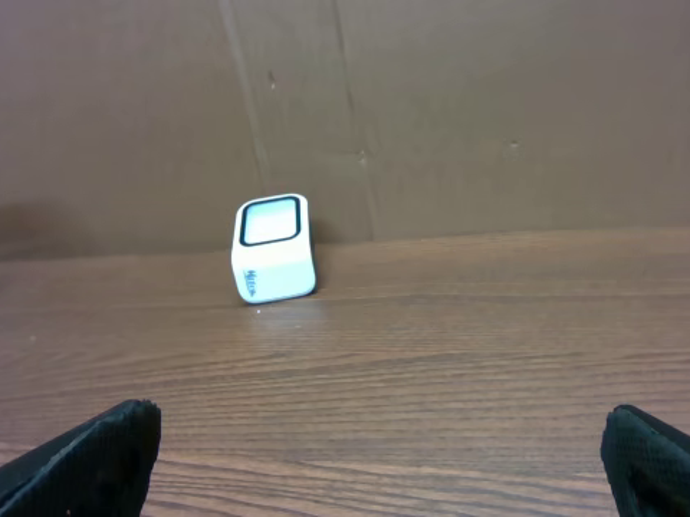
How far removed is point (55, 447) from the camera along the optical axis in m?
0.075

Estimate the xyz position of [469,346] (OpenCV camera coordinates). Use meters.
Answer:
(0.113, 0.080, 0.416)

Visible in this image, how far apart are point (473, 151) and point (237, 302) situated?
1.163 ft

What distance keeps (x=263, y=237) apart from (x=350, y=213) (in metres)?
0.162

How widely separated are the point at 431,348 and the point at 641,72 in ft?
1.311

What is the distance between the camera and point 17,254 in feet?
2.965

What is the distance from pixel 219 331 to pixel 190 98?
1.127ft

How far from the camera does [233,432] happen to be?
0.378 metres

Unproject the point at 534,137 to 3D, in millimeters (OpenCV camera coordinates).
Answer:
(238, -153, 566)

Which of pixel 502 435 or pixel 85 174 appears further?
pixel 85 174

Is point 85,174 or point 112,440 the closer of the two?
point 112,440

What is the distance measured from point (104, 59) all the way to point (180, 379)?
48.7cm

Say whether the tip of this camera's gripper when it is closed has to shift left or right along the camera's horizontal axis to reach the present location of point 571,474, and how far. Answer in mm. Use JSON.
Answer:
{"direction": "right", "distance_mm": 135}

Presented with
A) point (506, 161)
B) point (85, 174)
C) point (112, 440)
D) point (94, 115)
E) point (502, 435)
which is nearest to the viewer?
point (112, 440)

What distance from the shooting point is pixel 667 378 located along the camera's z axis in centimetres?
33.3

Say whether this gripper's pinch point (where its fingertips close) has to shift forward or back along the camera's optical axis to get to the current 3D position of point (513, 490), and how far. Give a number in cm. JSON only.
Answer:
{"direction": "forward", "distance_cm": 18.5}

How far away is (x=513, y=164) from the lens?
0.588 meters

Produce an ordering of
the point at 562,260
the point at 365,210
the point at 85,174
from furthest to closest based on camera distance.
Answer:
the point at 85,174
the point at 365,210
the point at 562,260

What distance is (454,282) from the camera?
0.528 metres

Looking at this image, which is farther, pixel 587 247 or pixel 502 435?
pixel 587 247

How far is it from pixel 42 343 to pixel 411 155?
509mm

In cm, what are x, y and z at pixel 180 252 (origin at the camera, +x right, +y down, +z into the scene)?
(-27.1, -1.1, 79.7)

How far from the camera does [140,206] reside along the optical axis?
2.553 feet

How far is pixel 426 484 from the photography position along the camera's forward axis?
0.976 ft

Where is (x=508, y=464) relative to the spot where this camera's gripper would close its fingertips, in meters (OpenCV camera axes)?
(0.100, 0.101, 0.203)

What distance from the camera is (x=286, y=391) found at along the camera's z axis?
413 millimetres

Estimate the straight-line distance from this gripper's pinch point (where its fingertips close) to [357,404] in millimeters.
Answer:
297
